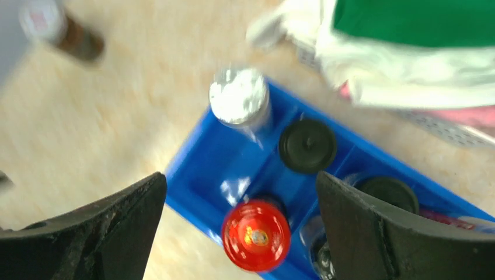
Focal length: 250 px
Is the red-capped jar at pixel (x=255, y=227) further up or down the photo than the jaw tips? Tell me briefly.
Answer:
In the photo, the red-capped jar at pixel (x=255, y=227) appears further down.
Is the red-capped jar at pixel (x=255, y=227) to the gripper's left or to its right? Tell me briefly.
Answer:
Right, I think.
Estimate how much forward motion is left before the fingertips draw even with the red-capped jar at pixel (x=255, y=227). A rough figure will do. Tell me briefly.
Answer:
About 1cm along the axis.
